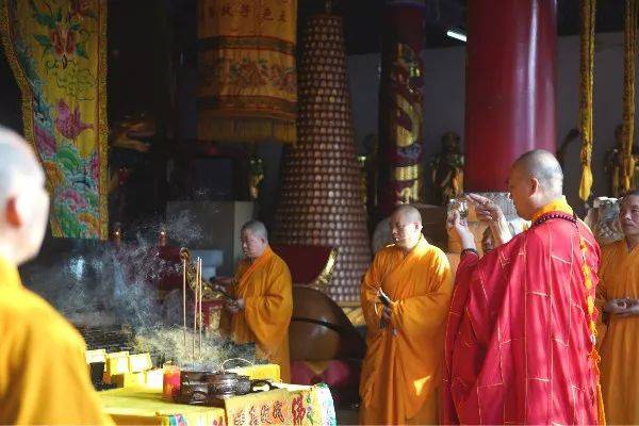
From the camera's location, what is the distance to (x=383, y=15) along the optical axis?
1037cm

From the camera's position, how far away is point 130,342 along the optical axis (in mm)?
4750

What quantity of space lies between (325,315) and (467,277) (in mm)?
2988

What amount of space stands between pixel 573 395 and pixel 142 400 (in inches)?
62.1

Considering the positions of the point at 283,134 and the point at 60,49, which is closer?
the point at 60,49

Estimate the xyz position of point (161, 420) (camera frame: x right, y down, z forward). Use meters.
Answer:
(-0.52, 0.68, 3.42)

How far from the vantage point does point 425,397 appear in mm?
5867

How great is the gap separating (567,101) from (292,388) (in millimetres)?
8008

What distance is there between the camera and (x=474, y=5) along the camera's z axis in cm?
610

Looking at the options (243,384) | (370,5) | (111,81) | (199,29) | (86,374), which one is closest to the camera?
(86,374)

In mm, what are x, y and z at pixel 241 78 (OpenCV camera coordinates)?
(-506, -870, 6770)

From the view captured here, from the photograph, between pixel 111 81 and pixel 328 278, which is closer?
pixel 328 278

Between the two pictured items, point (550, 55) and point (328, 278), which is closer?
point (550, 55)

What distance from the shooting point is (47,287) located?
23.1 feet

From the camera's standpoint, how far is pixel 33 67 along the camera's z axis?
5656 mm

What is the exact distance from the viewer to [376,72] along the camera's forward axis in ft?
41.3

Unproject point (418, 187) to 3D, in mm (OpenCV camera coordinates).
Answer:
(979, -249, 10414)

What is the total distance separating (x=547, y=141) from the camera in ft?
19.9

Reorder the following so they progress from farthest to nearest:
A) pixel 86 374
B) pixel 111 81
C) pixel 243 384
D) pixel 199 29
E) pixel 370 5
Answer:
pixel 370 5 → pixel 111 81 → pixel 199 29 → pixel 243 384 → pixel 86 374

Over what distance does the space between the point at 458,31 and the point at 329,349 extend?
5.28 metres

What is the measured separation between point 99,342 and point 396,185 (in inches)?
240

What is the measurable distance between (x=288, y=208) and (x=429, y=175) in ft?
10.7

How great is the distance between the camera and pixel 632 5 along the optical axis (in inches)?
259
